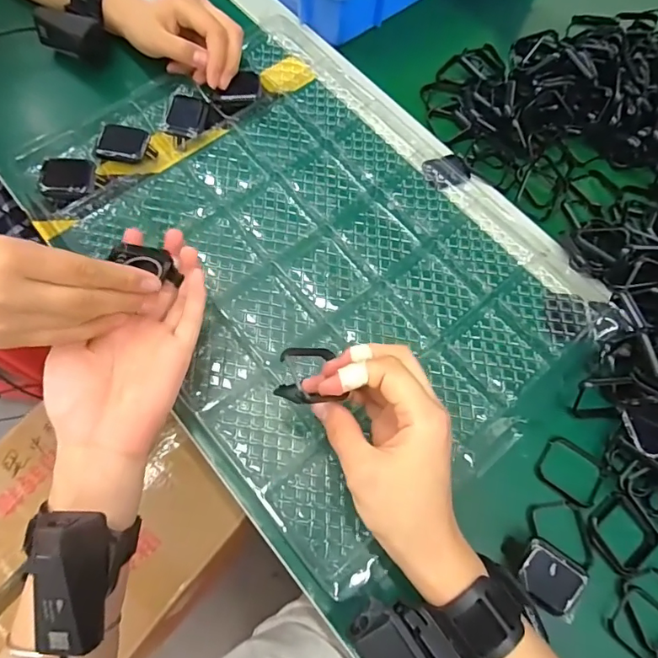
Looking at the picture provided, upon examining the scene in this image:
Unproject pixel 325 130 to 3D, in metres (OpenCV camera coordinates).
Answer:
(-0.003, -0.189, 0.450)

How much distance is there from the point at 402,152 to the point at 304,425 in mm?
268

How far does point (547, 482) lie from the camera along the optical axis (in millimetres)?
349

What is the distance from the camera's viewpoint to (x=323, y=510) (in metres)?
0.331

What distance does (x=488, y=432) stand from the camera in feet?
1.151

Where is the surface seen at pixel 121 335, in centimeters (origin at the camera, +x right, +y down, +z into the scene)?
(-14.0, 0.4, 32.5)

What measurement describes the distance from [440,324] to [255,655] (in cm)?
37.9

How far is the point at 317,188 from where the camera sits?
1.412ft

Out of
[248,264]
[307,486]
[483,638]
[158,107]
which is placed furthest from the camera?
[158,107]

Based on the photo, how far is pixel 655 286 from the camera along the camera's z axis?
1.250 feet

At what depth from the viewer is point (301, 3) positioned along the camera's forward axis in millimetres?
471

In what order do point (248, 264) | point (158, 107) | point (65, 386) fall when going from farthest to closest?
1. point (158, 107)
2. point (248, 264)
3. point (65, 386)

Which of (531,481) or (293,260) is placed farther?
(293,260)

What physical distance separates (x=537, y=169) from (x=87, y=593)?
47.4 cm

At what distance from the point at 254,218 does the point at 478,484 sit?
0.914ft

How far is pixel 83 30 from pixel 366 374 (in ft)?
1.359

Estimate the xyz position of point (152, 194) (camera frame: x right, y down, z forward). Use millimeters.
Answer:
(-155, -119, 418)

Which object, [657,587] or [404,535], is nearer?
[404,535]

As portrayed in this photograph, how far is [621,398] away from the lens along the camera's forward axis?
369 mm

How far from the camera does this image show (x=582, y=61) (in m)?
0.444

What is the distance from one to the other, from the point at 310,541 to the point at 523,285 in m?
0.261

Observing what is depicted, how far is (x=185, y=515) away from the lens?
63.4cm

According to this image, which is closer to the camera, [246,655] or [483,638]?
[483,638]
